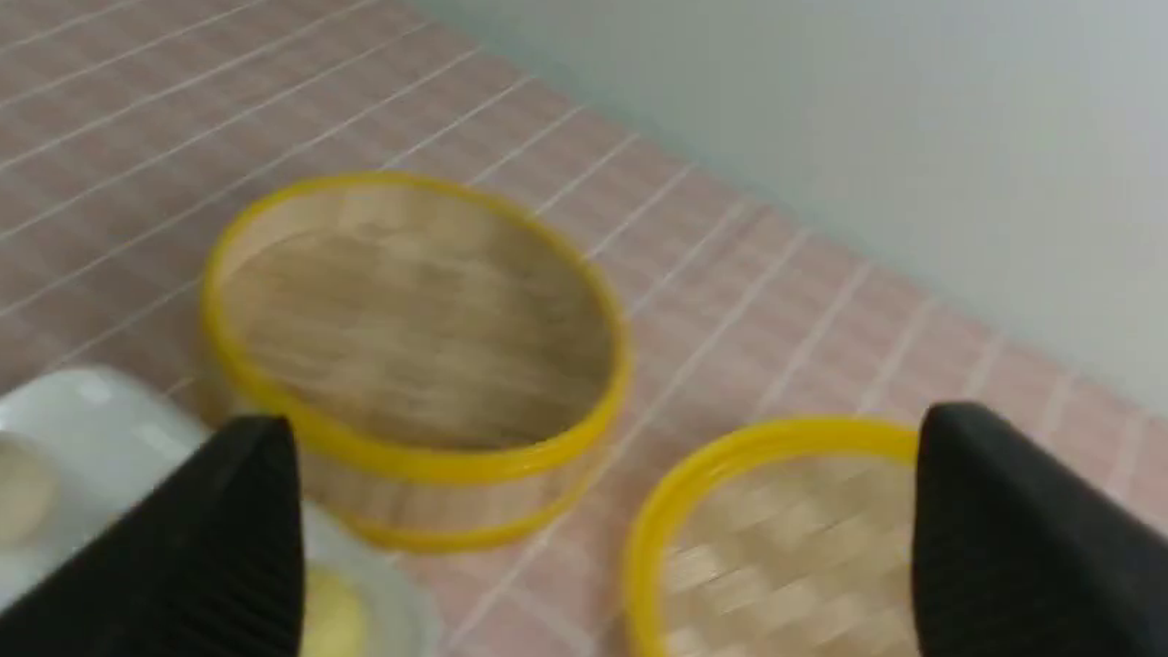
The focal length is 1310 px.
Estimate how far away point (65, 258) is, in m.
0.756
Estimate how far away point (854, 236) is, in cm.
93.5
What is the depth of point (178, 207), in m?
0.815
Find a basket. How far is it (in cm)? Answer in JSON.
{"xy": [411, 320], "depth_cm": 74.2}
